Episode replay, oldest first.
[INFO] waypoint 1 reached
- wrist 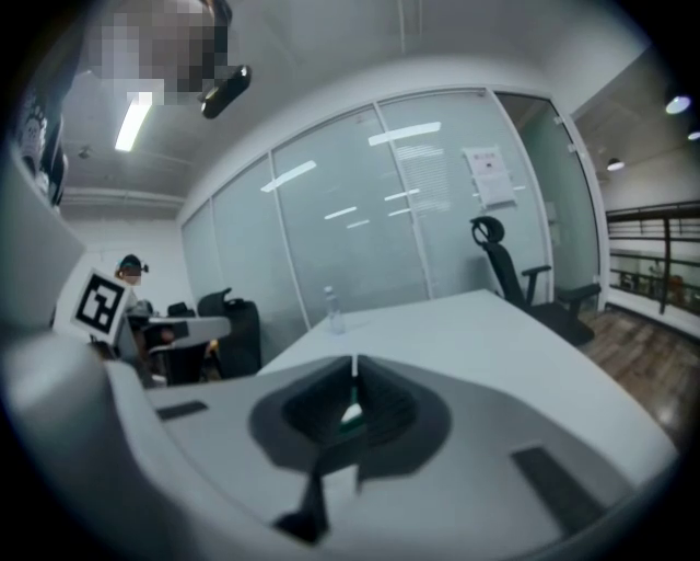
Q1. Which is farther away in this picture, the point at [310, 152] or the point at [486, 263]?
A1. The point at [310, 152]

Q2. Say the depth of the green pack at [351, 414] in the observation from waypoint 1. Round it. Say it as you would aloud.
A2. Twenty-two centimetres

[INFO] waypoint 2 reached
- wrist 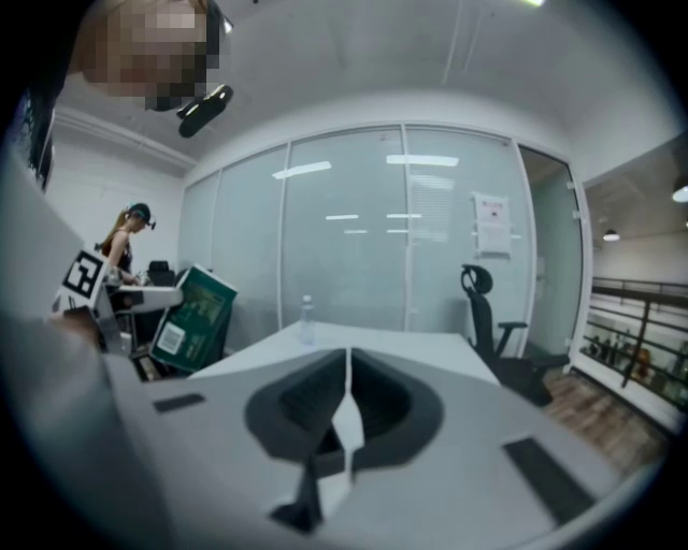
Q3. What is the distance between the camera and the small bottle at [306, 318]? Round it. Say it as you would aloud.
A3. Seventy-one centimetres

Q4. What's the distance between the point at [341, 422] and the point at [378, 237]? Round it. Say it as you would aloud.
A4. One hundred nine centimetres

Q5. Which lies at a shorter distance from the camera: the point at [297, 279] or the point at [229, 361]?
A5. The point at [229, 361]

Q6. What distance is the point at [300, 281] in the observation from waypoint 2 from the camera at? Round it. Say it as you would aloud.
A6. One hundred thirty-four centimetres

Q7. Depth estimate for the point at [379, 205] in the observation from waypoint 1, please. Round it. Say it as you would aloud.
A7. One hundred sixteen centimetres

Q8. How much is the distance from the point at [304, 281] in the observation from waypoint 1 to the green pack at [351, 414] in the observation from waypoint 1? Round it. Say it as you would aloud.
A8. One hundred thirty centimetres

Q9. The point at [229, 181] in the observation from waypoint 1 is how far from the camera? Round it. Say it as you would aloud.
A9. One hundred fifty-three centimetres

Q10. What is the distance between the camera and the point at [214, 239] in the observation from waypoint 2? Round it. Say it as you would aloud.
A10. One hundred sixty-four centimetres

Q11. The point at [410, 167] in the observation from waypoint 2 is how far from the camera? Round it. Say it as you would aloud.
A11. One hundred ten centimetres

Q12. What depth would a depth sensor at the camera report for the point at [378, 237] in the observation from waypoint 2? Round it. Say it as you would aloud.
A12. One hundred seventeen centimetres

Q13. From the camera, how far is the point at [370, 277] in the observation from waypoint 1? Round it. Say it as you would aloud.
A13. One hundred twenty-six centimetres

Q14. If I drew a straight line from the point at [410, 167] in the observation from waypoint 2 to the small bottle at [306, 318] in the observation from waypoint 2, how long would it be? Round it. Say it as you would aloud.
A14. One hundred thirty-one centimetres

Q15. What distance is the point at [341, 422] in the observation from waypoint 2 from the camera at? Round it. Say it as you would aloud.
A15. Thirty-two centimetres

